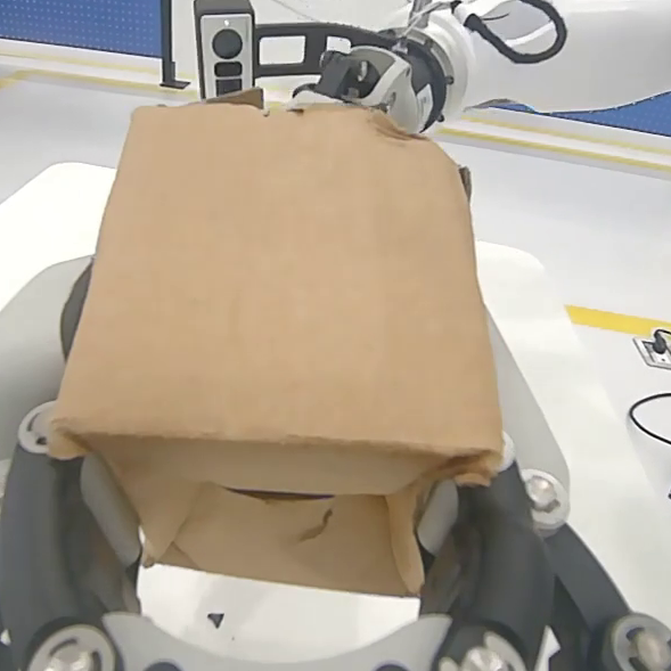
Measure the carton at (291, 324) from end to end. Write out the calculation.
True span ≈ 10.3 cm
Endpoints: (257, 579), (321, 107)
Span in pixels = √((321 − 257)² + (579 − 107)²) = 476 px
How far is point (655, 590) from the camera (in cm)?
31.1
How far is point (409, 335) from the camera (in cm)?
9.2
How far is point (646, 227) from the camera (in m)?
2.195
